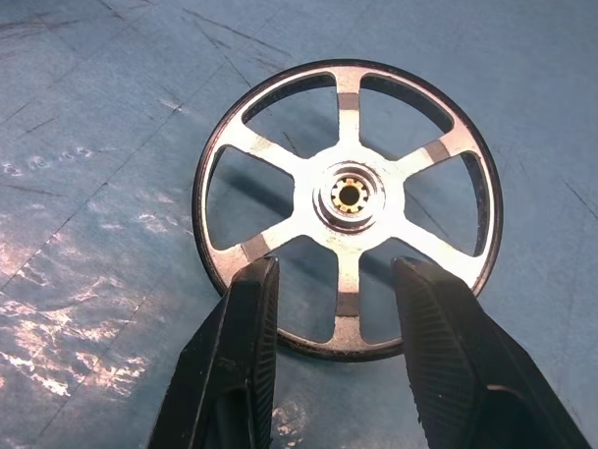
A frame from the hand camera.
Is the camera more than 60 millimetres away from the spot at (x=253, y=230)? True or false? True
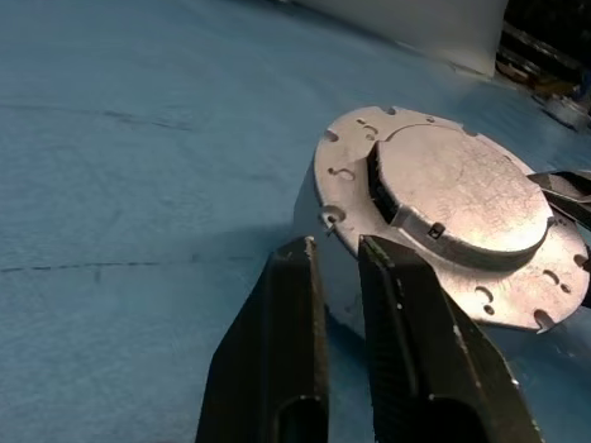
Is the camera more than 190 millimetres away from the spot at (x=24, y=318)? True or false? False
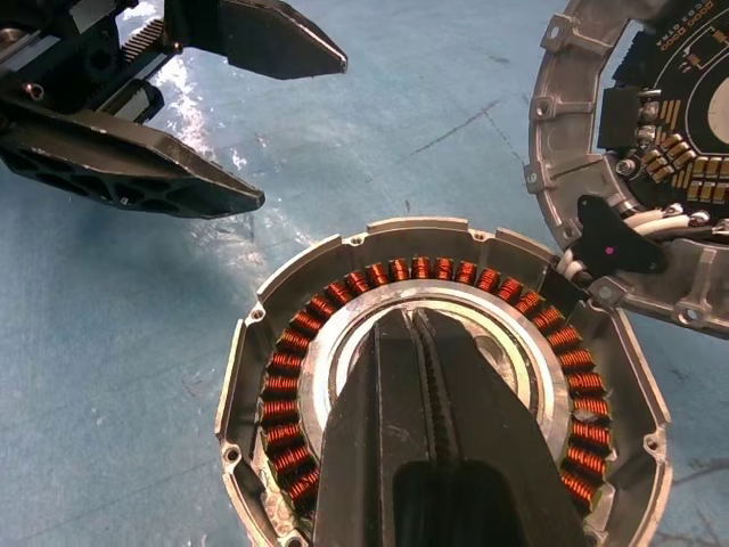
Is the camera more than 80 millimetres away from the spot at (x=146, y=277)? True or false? True
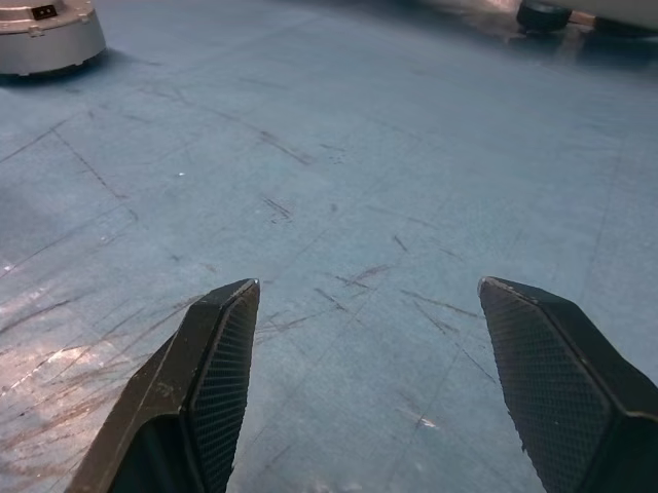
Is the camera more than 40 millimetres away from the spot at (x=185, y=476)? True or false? True
